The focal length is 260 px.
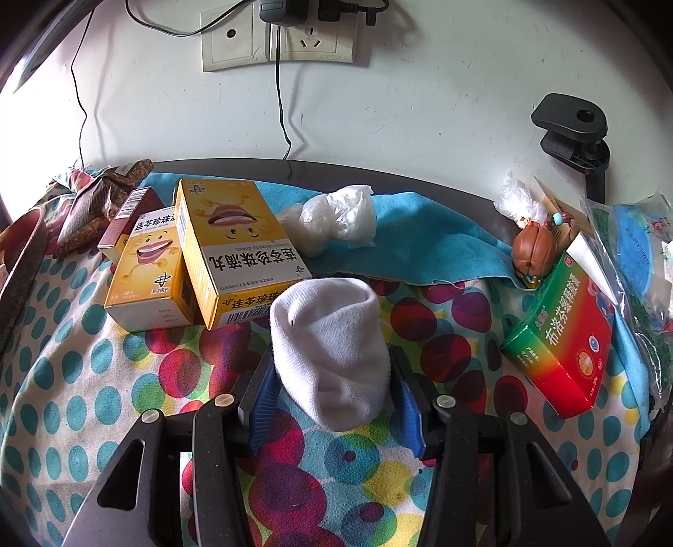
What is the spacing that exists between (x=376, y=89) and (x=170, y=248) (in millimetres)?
228

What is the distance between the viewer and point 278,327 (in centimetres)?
8.4

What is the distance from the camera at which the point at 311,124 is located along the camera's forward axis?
0.237 m

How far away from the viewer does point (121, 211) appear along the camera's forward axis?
0.480 feet

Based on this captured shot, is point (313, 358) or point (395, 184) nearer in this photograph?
point (313, 358)

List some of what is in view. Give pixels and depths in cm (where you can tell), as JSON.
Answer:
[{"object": "dark red box", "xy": [125, 219], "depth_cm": 14.0}, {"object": "walnut-shaped toy", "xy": [534, 252], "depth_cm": 14.5}, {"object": "dotted cloth", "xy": [75, 378]}, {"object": "rolled white sock", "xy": [332, 344], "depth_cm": 8.3}, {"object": "green-red box", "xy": [564, 341]}, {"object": "plastic bag ball", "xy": [336, 219], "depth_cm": 13.8}]

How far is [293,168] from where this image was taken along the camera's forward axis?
0.840 ft

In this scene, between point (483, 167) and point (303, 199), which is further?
point (483, 167)

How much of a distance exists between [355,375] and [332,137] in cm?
24.9

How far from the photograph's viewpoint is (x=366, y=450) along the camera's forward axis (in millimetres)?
97

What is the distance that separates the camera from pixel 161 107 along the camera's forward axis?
8.73 inches

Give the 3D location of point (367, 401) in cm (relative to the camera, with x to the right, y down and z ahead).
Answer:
(1.1, 3.9, 8.1)

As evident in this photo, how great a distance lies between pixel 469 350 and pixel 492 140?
0.227 metres

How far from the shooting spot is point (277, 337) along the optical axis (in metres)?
0.084

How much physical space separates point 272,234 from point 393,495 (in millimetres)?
138

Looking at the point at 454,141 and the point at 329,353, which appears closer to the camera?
the point at 329,353

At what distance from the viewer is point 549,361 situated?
0.321ft

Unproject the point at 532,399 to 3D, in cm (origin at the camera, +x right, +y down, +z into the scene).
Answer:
(11.5, 6.7, 10.8)
